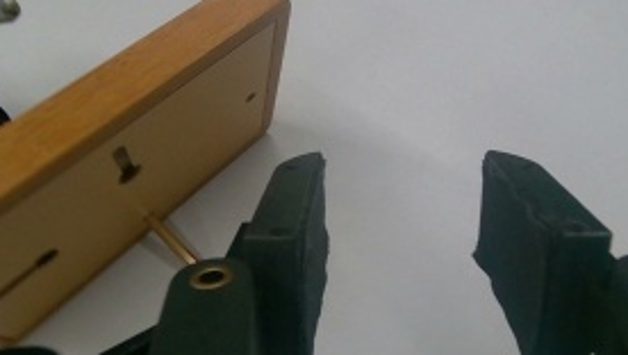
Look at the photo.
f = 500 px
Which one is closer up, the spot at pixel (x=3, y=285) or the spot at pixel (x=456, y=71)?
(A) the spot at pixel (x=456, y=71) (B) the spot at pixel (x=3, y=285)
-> B
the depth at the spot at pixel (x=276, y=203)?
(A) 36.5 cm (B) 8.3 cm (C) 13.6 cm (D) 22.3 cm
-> B
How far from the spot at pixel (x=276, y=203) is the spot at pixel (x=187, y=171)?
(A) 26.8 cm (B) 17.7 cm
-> B
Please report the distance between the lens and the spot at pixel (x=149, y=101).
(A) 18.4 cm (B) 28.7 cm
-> A
